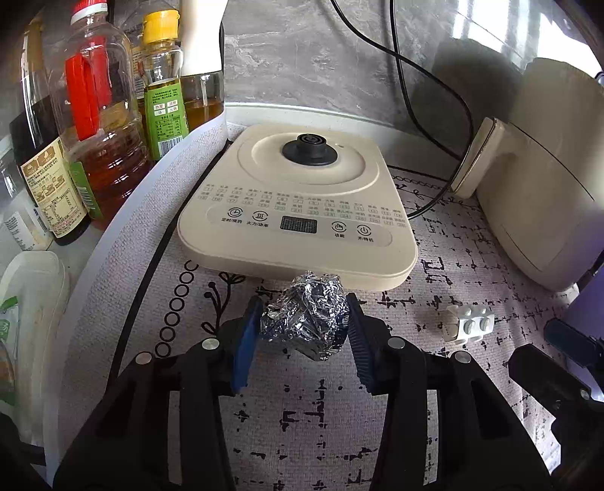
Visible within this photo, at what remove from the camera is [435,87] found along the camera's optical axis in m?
0.23

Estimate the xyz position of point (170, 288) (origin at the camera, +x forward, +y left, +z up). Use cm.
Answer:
(14.0, 9.0, -3.2)

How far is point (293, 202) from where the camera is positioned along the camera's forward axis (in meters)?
0.17

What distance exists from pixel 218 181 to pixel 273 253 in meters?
0.09

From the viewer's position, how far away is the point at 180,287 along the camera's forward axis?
0.465 feet

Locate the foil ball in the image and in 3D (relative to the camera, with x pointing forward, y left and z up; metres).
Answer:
(305,316), at (0.100, -0.002, -0.033)

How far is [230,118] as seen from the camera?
0.28 meters

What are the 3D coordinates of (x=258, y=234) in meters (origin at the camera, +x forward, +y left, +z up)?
(0.144, 0.027, 0.005)

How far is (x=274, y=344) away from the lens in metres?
0.13

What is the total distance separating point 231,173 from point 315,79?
180 mm

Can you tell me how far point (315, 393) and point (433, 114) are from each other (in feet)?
1.16

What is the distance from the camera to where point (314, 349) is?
0.330 ft

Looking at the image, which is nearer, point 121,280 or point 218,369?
point 218,369

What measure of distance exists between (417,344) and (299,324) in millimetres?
91

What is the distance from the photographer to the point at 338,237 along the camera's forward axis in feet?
0.49

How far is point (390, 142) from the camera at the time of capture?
0.936 feet

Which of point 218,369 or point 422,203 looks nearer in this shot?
point 218,369

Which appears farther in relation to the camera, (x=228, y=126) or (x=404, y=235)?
(x=228, y=126)
